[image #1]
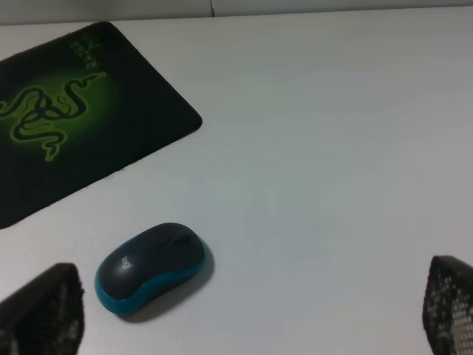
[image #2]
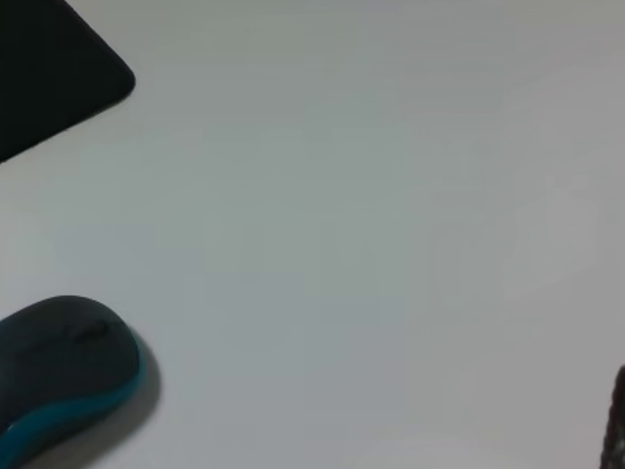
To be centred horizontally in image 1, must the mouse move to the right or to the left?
right
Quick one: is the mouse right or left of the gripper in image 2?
left
